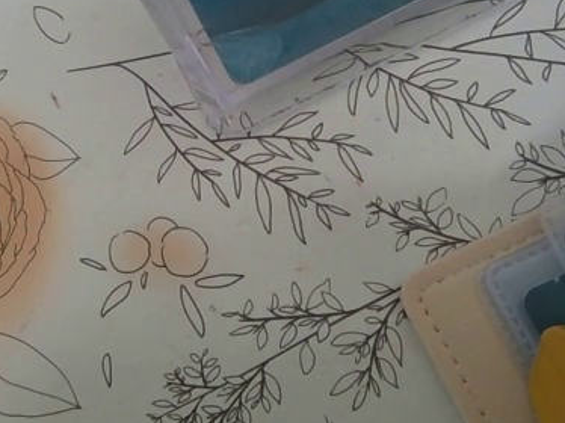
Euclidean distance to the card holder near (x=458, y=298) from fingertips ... 3.9 cm
